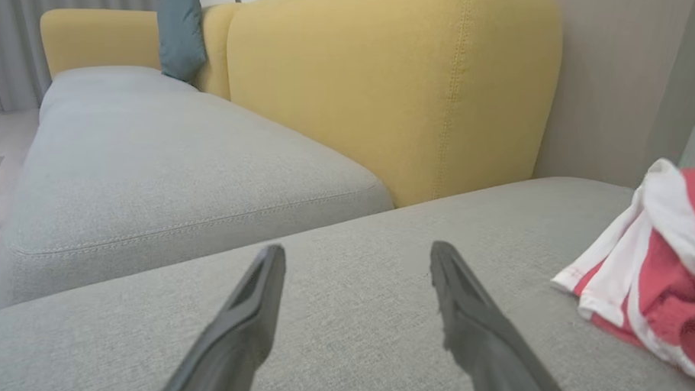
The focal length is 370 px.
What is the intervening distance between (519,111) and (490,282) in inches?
18.71

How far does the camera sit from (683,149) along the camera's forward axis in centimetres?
73.2

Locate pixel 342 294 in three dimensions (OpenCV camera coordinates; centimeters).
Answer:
(-0.4, 7.2, 26.5)

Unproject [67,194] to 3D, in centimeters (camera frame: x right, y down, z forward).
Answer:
(-36.6, -0.2, 48.5)

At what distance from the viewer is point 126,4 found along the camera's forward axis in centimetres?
301.6

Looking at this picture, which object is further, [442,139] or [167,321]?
[442,139]

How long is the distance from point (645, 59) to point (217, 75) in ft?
4.61

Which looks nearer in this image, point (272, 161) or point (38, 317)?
point (38, 317)

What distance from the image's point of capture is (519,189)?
528 mm

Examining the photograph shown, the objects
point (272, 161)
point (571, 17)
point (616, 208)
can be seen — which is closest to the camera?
point (616, 208)

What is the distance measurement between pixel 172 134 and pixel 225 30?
0.90m

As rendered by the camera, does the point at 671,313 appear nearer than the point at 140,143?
Yes

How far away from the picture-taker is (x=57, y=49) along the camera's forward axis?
2176 mm

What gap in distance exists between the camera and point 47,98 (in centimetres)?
140.5

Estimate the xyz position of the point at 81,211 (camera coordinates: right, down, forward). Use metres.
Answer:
(-0.322, 0.020, 0.448)

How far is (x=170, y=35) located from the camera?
5.368 feet

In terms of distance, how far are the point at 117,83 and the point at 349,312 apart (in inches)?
63.87

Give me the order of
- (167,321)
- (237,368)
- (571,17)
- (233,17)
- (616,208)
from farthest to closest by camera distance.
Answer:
(233,17)
(571,17)
(616,208)
(167,321)
(237,368)

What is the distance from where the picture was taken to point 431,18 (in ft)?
1.95

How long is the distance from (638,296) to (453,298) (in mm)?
220

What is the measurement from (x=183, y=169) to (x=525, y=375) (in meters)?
0.57

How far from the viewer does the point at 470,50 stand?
1.877 ft

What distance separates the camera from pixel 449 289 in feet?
0.27
